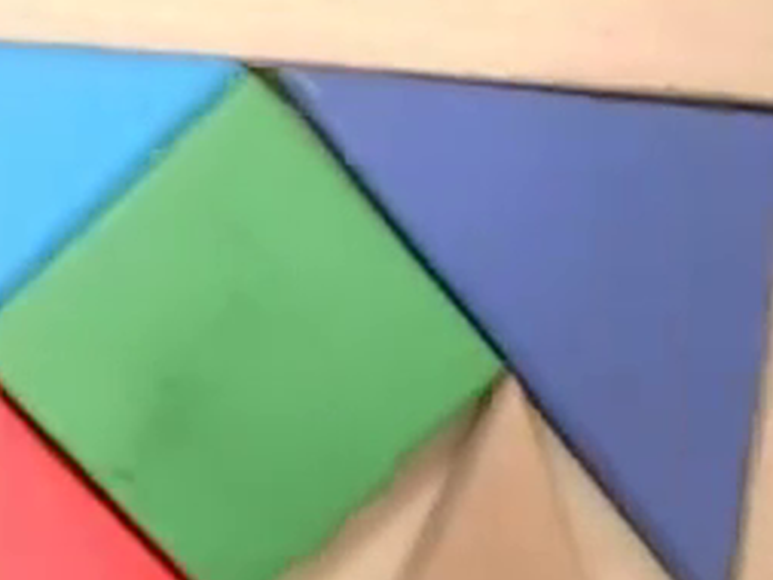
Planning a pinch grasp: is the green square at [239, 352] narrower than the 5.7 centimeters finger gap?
Yes
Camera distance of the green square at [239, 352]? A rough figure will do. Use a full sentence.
Seen from the camera, the green square at [239, 352] lies at a depth of 0.13 meters.
